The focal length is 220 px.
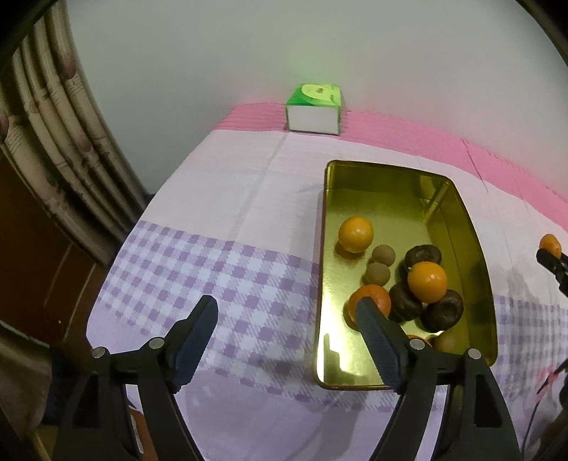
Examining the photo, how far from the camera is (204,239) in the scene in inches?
9.70

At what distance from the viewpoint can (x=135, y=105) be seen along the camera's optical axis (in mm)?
523

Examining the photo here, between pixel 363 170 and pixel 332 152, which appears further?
pixel 332 152

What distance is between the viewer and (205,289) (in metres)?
0.210

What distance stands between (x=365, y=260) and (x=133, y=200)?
3.485 ft

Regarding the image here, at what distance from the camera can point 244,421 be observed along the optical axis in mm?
134

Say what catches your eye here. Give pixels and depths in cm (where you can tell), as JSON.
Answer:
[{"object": "curtain", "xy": [52, 140]}, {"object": "gold tin tray", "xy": [400, 173], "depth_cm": 23.6}]

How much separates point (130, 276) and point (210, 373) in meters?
0.158

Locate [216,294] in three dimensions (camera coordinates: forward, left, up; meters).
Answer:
(0.206, 0.068, -0.063)

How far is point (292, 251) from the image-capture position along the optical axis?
22.8 centimetres

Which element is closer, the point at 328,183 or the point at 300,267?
the point at 300,267

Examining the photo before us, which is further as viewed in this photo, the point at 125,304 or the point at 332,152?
the point at 332,152

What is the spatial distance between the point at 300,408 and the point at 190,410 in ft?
0.338

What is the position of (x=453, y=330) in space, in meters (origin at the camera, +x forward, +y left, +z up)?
(0.159, -0.175, -0.101)

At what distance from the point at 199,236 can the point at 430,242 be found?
277 millimetres

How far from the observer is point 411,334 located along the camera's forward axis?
0.167 metres

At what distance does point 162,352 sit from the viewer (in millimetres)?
63

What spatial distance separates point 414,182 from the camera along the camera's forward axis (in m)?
0.242
